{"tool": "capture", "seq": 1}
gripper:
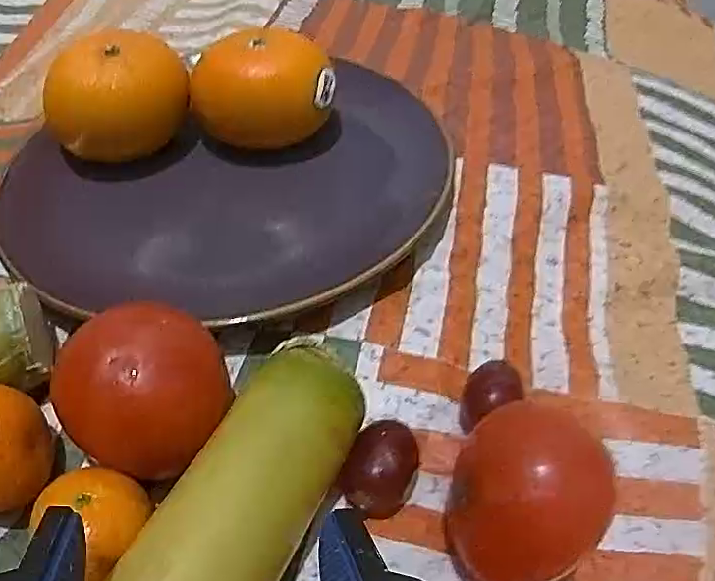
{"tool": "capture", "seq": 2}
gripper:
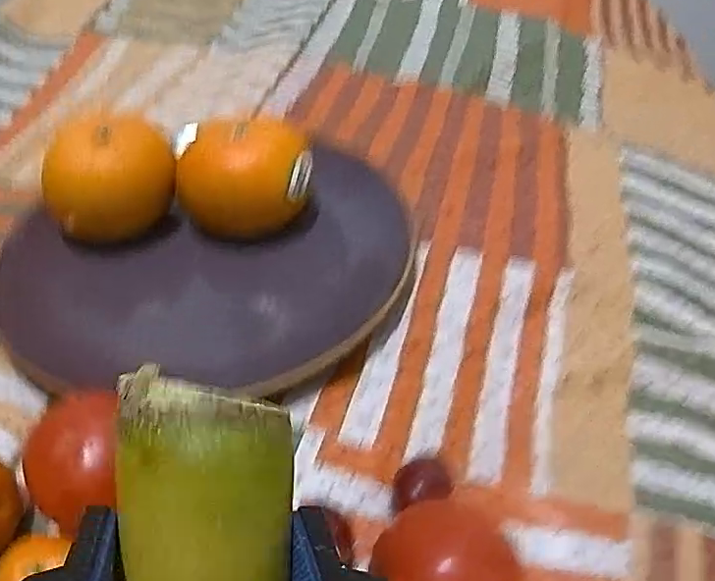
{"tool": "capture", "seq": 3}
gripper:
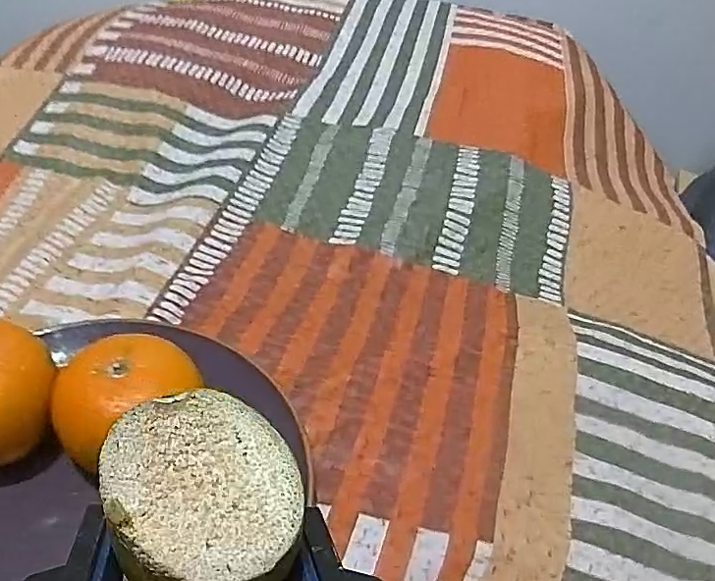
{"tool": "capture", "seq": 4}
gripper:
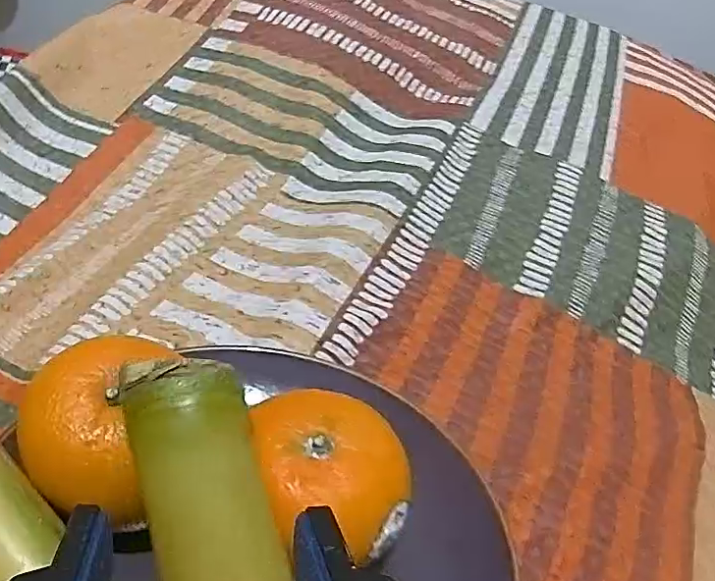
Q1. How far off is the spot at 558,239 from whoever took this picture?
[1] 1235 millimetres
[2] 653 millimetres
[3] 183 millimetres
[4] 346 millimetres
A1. [4] 346 millimetres

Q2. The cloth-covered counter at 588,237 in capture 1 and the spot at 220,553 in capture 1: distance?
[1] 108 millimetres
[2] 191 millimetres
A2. [2] 191 millimetres

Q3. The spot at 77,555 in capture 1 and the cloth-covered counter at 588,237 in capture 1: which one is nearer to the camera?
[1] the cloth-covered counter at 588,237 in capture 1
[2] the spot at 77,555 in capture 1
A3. [2] the spot at 77,555 in capture 1

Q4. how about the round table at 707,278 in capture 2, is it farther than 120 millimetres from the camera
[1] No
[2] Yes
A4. [2] Yes

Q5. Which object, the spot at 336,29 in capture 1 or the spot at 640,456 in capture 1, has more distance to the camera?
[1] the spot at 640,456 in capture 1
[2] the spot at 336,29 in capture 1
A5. [2] the spot at 336,29 in capture 1

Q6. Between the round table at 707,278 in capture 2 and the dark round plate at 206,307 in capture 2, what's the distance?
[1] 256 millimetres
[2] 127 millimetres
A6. [1] 256 millimetres

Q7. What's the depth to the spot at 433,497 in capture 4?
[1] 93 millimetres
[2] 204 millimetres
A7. [2] 204 millimetres

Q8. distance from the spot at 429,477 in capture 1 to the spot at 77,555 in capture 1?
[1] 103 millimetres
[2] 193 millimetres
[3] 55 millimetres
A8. [1] 103 millimetres

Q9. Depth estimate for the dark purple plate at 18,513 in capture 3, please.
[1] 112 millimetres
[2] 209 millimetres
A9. [2] 209 millimetres

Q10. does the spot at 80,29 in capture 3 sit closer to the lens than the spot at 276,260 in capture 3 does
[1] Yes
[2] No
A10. [2] No

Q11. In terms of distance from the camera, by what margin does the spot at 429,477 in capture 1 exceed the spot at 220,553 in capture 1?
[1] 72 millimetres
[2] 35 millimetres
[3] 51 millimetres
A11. [3] 51 millimetres

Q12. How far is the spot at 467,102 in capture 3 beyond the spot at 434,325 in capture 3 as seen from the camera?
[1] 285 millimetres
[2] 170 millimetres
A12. [2] 170 millimetres

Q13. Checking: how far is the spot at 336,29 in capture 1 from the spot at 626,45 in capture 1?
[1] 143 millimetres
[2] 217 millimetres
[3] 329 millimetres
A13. [2] 217 millimetres

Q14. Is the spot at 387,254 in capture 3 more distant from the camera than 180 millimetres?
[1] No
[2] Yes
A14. [2] Yes

